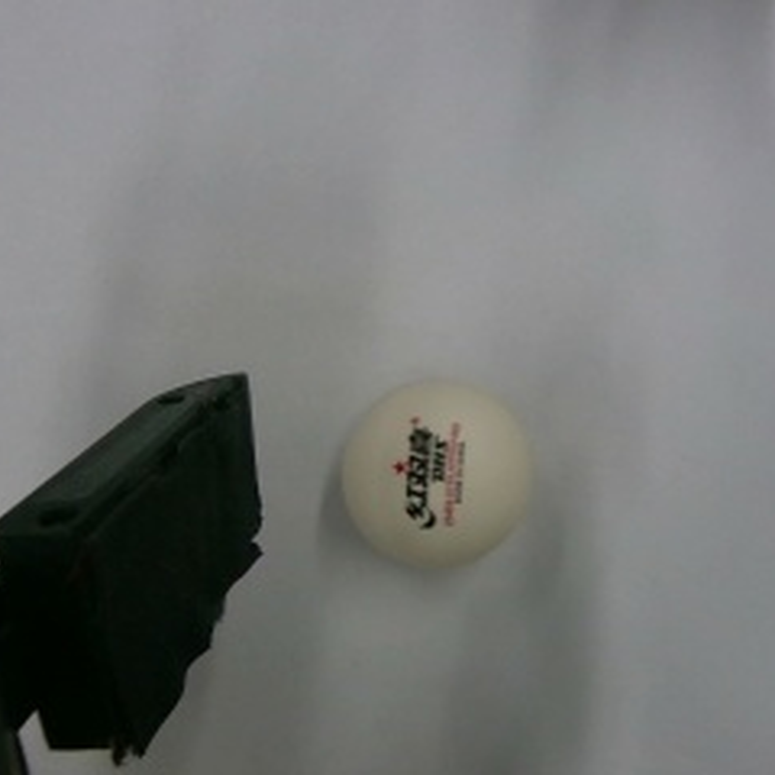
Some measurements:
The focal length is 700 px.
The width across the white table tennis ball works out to 3.8 cm.
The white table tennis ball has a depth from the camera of 13.2 cm.
